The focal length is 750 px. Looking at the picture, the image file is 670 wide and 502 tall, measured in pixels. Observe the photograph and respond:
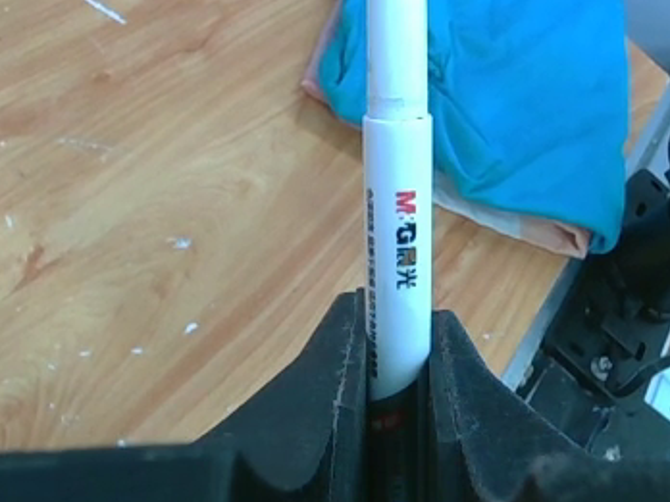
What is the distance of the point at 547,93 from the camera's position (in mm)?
499

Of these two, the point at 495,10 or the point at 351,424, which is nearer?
the point at 351,424

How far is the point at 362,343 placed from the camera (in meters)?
0.120

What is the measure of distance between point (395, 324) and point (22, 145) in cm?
29.5

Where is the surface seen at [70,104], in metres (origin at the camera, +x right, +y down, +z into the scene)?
(-0.128, -0.072, 0.376)

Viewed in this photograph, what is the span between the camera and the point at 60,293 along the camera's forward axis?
33.2 centimetres

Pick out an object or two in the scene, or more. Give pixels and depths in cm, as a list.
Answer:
- slim white marker pen (393,104): 10.1 cm

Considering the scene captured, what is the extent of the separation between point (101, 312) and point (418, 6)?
268 millimetres

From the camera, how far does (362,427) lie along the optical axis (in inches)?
4.42

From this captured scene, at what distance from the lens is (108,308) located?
1.108 ft

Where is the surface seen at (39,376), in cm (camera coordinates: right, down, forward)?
(-11.7, 5.0, 31.3)

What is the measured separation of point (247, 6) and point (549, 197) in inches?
8.50

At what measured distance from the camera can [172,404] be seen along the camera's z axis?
33.0 centimetres

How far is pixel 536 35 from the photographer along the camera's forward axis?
52.1cm

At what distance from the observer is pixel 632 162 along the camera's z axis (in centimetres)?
55.8

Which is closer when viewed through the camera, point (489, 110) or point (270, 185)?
point (270, 185)

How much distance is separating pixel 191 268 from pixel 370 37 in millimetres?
275

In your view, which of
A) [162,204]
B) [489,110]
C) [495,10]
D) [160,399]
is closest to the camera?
[160,399]
